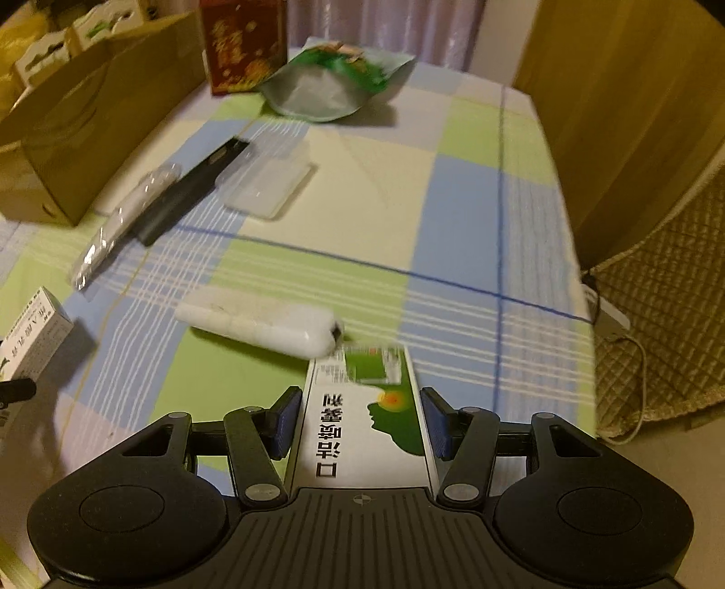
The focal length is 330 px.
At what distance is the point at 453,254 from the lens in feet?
0.87

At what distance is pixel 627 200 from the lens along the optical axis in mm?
570

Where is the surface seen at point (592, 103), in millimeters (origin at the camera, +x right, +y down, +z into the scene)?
(425, -387, 424)

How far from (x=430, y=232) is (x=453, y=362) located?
4.50 inches

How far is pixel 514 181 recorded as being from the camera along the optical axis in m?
0.32

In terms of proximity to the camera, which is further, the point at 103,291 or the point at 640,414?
the point at 640,414

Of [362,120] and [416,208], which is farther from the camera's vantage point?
[362,120]

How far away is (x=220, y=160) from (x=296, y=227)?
12.2 centimetres

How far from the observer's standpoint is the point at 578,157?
0.54 metres

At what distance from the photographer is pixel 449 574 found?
0.126ft

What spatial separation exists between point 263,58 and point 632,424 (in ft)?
2.75

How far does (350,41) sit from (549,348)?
1458mm

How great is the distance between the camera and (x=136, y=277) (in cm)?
23.6

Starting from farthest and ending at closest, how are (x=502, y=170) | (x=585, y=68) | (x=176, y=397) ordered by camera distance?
1. (x=585, y=68)
2. (x=502, y=170)
3. (x=176, y=397)

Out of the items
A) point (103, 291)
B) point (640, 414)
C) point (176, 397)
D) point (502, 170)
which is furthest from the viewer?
point (640, 414)

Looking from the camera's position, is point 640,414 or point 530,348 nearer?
point 530,348

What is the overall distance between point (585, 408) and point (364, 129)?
0.35 m

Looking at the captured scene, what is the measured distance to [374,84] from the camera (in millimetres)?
314

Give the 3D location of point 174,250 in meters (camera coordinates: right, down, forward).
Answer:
(-0.158, -0.053, 0.251)

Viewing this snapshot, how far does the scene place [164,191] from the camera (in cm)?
26.7

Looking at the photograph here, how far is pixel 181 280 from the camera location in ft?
0.78

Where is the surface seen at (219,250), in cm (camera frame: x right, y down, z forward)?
(-11.5, -5.1, 25.3)

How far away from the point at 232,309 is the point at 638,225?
2.943ft
